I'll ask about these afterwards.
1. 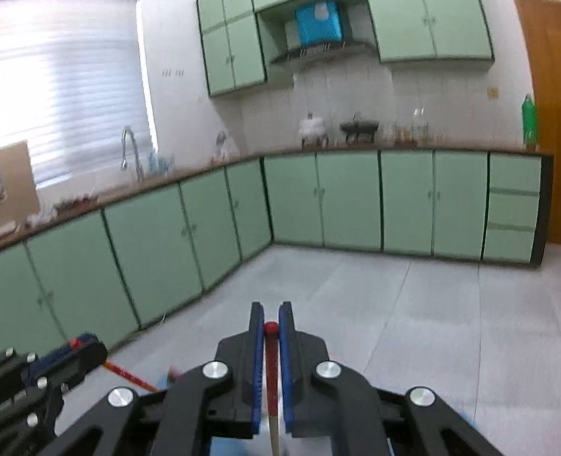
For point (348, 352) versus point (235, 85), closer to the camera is point (348, 352).
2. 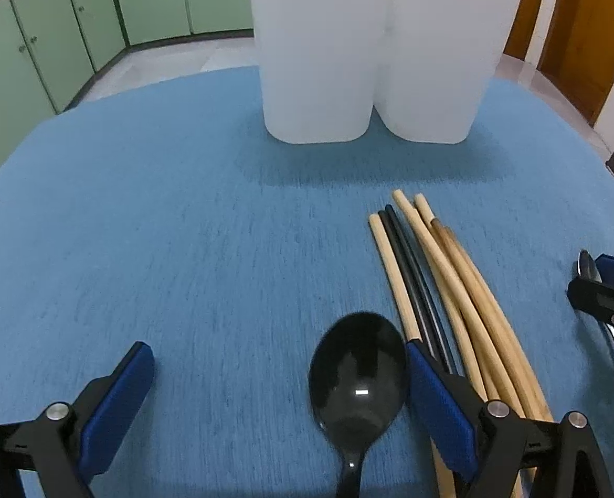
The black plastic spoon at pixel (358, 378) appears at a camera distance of 0.09 meters.
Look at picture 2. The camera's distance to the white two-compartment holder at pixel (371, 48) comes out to 0.14 meters.
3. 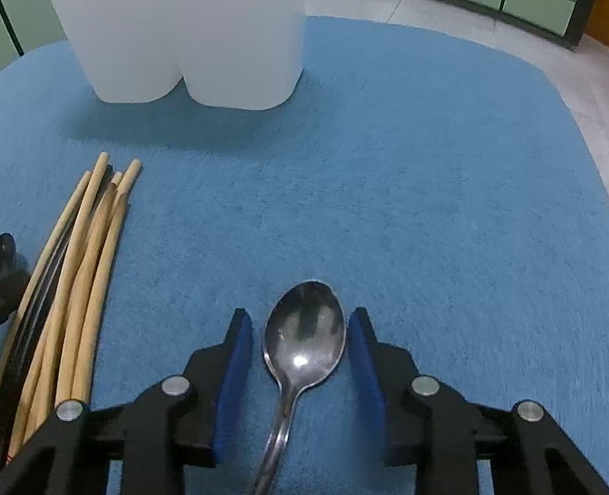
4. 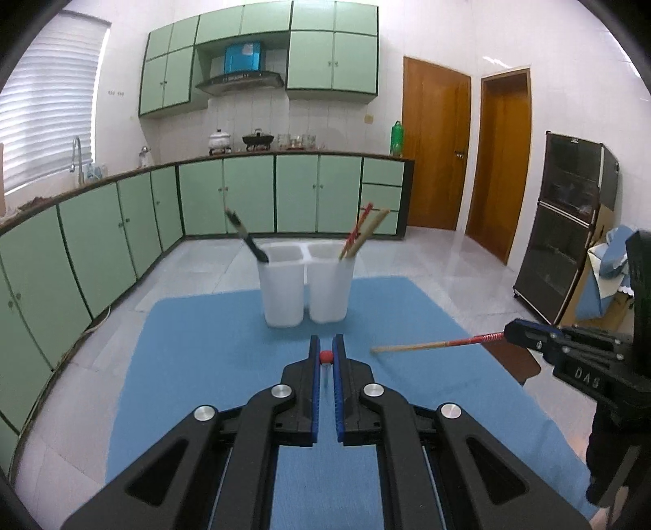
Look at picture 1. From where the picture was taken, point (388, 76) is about 2.06 meters away.
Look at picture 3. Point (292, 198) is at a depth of 0.16 meters.
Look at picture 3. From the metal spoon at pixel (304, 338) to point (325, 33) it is 0.23 meters.
